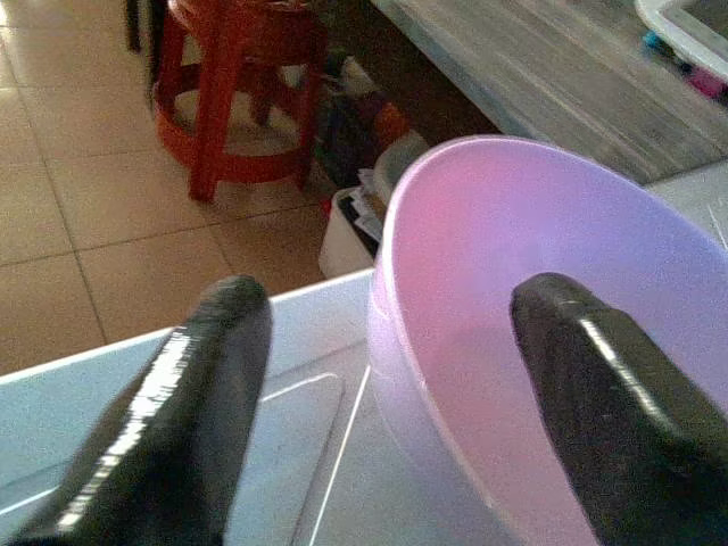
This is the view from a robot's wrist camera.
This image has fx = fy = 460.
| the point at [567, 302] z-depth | 0.082 metres. |
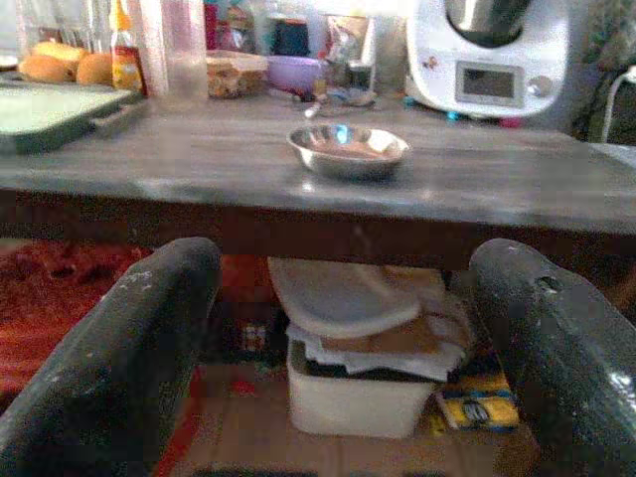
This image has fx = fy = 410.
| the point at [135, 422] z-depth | 0.061 metres. |
